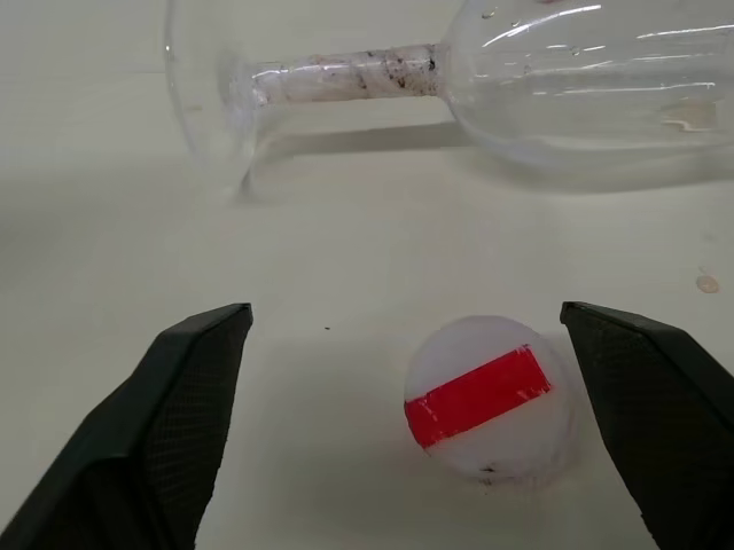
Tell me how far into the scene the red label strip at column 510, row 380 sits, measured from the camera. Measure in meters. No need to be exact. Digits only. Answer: 0.10
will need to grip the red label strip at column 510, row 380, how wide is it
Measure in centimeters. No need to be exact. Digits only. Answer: 1
